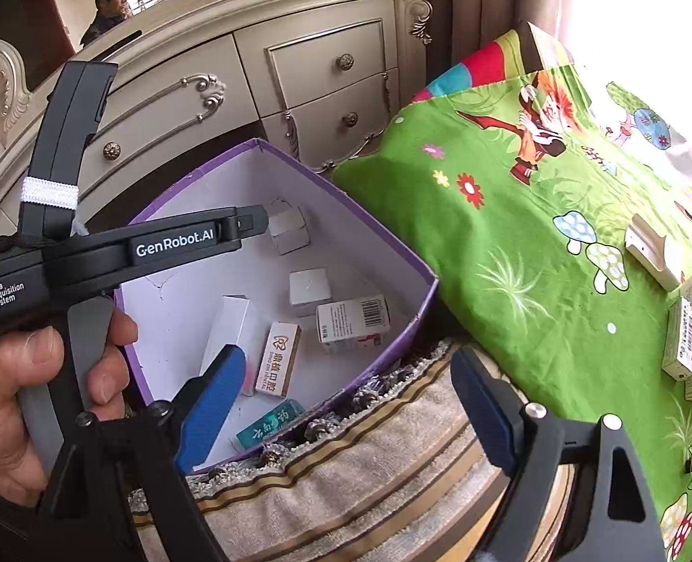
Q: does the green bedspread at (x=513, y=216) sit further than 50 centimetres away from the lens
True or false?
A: False
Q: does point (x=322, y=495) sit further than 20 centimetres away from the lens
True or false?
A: False
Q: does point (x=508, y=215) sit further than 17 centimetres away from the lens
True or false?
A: True
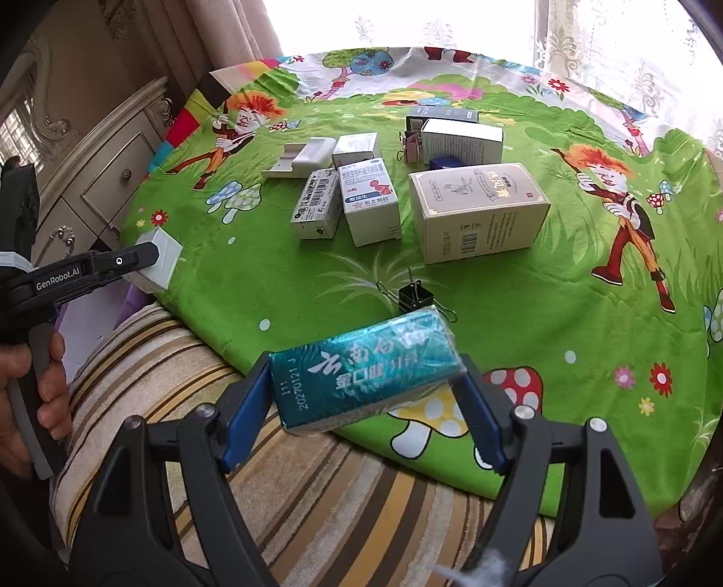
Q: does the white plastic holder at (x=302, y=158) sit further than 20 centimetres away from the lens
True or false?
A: True
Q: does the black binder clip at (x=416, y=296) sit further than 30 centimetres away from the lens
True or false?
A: False
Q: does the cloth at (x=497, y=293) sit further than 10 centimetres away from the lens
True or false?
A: True
